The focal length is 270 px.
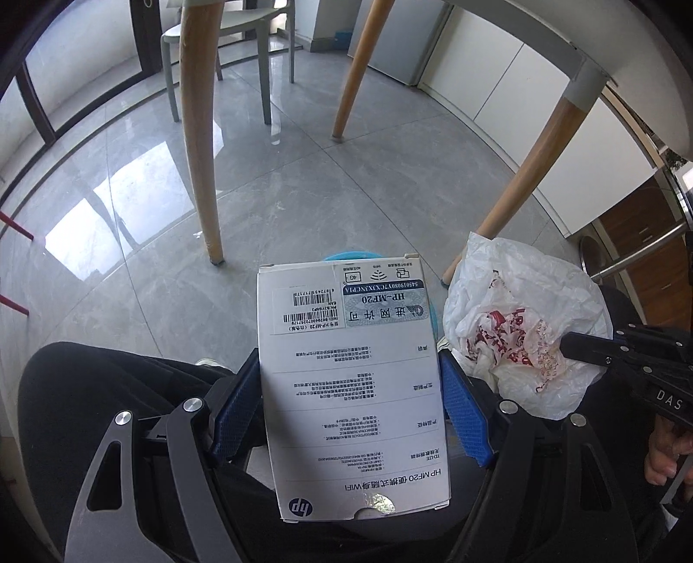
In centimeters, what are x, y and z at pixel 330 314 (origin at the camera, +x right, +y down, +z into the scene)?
(-0.9, 1.1, 10.9)

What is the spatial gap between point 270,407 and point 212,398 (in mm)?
27

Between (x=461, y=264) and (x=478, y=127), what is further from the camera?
(x=478, y=127)

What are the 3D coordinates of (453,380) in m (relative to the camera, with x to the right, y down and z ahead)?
(0.040, 0.036, 0.093)

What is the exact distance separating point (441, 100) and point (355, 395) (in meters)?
1.591

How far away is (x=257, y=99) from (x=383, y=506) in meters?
1.337

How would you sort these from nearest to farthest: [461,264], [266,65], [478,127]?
[461,264] < [266,65] < [478,127]

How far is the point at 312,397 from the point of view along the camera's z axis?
98mm

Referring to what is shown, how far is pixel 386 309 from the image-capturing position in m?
0.111

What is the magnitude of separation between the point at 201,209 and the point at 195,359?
0.375 meters

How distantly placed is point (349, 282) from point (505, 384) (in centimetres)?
13.2

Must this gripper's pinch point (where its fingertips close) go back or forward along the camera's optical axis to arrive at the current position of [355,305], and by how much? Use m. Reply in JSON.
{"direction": "back", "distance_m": 0.020}

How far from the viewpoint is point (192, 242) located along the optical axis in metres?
0.670

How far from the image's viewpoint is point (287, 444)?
9.0 centimetres

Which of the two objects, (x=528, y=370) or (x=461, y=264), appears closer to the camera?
(x=528, y=370)

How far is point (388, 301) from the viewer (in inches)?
4.41

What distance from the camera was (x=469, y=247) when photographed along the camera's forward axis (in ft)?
0.682

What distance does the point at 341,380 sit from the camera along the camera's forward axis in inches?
3.96

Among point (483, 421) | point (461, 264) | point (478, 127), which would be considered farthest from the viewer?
point (478, 127)

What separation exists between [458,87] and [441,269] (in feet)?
3.398

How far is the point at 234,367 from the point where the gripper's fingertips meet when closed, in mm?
567

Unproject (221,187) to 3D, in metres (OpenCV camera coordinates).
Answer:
(-0.419, -0.319, 0.748)

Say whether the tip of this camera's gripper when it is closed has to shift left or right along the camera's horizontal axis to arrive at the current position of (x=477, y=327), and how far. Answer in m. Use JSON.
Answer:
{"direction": "right", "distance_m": 0.087}

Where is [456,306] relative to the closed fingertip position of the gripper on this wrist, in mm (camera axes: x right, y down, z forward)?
(80, -20, 60)

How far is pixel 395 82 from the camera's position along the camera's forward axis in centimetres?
118.6

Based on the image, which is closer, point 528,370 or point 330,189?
point 528,370

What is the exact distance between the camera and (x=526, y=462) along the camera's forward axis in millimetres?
46
